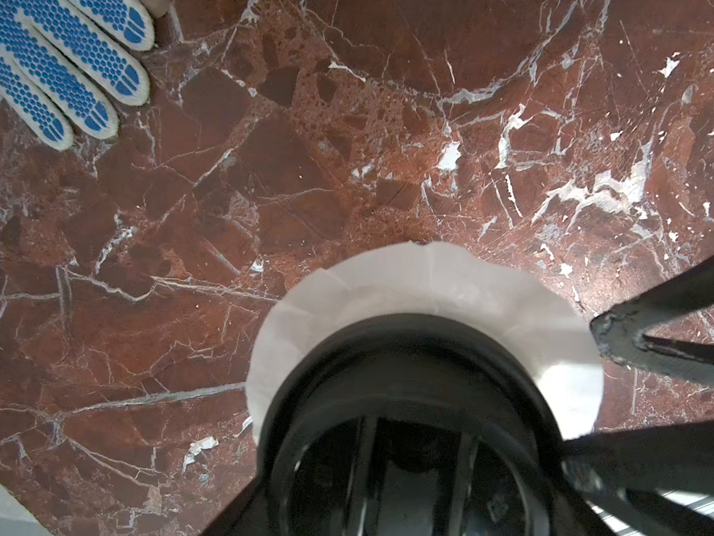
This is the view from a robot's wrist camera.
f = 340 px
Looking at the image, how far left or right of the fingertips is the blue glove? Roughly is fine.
left 26 centimeters

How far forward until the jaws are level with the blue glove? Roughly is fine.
approx. 22 centimeters

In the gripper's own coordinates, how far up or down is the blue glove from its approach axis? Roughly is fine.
up 13 centimeters

